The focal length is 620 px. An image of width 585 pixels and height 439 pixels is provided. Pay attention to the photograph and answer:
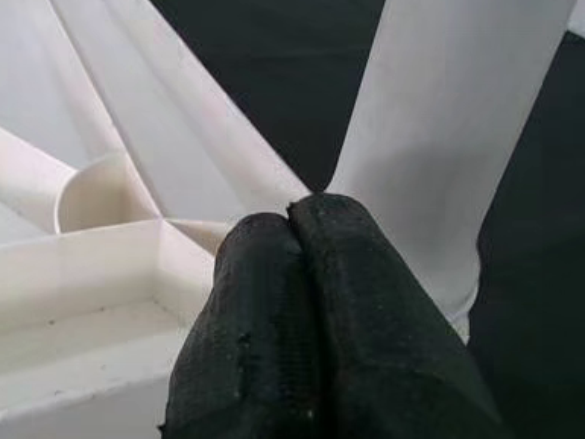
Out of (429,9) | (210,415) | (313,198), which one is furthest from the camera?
(429,9)

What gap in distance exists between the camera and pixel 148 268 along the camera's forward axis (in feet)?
0.559

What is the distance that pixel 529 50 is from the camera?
144mm

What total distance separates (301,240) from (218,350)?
23mm

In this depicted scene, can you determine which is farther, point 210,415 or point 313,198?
point 313,198

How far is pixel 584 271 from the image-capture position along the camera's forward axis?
29.0 cm

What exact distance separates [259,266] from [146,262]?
0.101 m

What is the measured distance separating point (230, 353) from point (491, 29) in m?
0.107

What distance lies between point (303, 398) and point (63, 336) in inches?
4.73

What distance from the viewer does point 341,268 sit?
0.242ft

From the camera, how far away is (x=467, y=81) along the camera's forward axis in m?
0.145

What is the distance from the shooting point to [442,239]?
0.565 feet

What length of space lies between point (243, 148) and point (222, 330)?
159 mm

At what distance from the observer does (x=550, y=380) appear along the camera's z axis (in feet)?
0.766

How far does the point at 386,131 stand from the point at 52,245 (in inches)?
3.51

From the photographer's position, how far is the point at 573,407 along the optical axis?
0.226m

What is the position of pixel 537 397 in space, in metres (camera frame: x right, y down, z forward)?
(0.084, 0.061, 0.227)

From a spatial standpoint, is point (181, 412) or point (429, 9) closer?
point (181, 412)

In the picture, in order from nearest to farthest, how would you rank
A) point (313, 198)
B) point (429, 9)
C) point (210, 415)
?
point (210, 415)
point (313, 198)
point (429, 9)

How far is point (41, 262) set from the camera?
0.154 meters

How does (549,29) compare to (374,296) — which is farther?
(549,29)

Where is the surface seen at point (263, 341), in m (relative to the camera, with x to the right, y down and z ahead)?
(-0.003, 0.012, 0.064)

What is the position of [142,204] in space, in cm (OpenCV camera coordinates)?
(-4.5, -0.5, 18.1)
